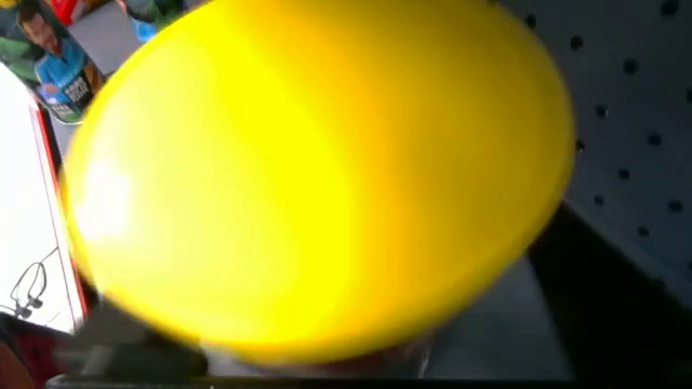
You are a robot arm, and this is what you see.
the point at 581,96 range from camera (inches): 7.2
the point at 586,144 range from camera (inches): 7.6
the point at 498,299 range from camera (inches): 9.1
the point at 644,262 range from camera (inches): 7.9
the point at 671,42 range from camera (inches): 5.5
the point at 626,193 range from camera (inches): 7.5
